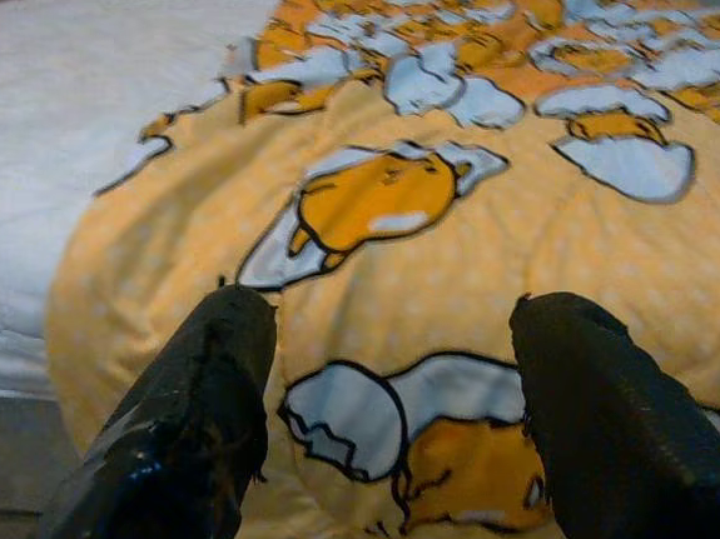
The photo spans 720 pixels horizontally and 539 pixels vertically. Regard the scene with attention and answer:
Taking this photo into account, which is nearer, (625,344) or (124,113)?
(625,344)

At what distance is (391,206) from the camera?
38.0 centimetres

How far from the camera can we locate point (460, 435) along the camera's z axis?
0.334 metres

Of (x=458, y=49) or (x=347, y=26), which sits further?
(x=347, y=26)

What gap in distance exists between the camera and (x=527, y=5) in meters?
0.958

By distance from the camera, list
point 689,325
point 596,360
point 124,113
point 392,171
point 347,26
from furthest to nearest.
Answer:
1. point 347,26
2. point 124,113
3. point 392,171
4. point 689,325
5. point 596,360

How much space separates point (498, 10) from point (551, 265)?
0.769 m

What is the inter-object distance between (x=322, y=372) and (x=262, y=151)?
0.207 m

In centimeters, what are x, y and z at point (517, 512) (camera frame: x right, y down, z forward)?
(10.8, 16.6, 34.7)

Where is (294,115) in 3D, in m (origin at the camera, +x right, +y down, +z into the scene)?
(-0.062, -0.146, 0.481)

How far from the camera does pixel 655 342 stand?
31.6cm

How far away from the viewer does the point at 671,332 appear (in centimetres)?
31.8

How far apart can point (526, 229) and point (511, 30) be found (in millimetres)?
532

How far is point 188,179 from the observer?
1.313ft

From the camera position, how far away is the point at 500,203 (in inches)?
15.28

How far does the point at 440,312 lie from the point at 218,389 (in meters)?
0.257

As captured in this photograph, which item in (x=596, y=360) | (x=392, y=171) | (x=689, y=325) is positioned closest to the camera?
(x=596, y=360)

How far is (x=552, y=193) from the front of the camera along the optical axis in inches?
15.88

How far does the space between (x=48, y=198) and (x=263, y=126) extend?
201 millimetres

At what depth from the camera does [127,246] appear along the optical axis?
364 mm

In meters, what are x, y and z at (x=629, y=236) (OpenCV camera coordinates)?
(0.191, -0.023, 0.360)

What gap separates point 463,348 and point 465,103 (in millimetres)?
323

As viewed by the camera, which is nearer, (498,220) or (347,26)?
(498,220)
